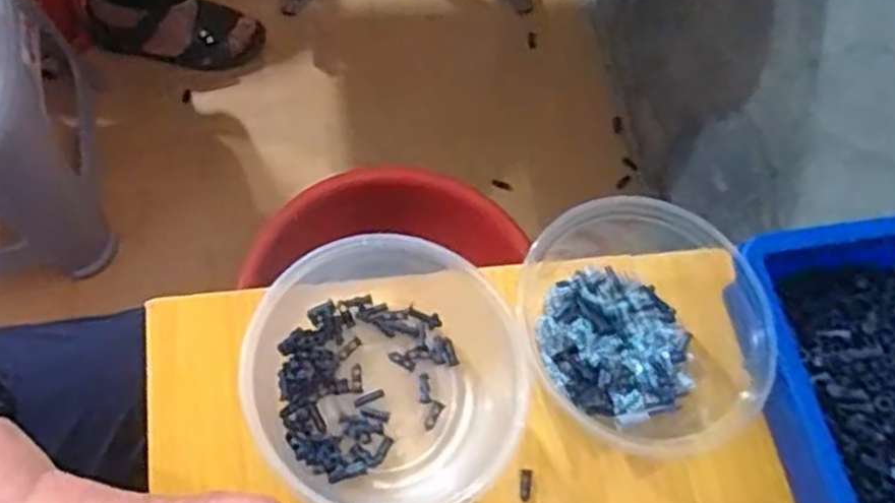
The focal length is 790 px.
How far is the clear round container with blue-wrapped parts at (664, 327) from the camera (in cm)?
44.8
